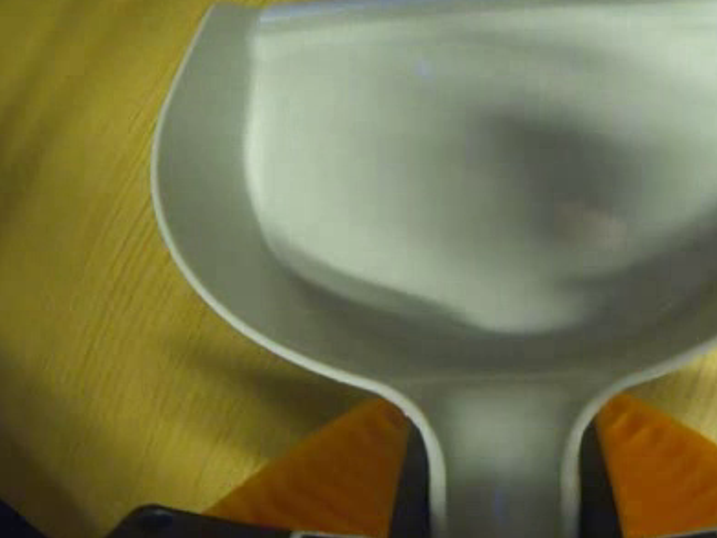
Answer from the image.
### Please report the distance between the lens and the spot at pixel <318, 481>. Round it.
The z-distance from the camera to the spot at pixel <318, 481> is 0.11 m.

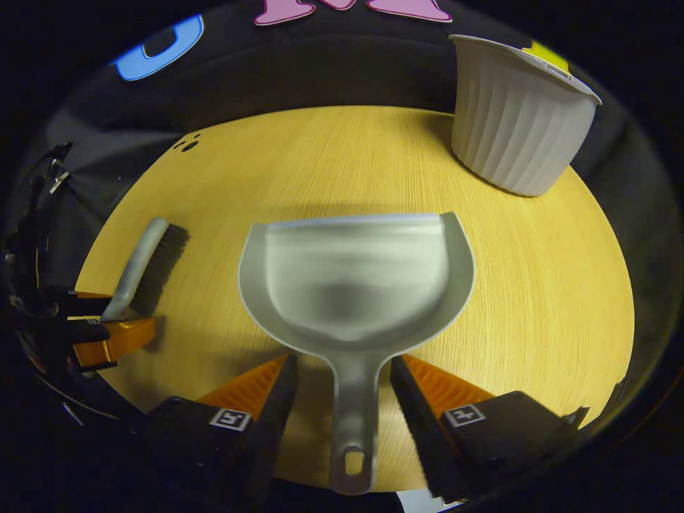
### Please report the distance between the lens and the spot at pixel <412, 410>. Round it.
The z-distance from the camera to the spot at pixel <412, 410> is 0.09 m.

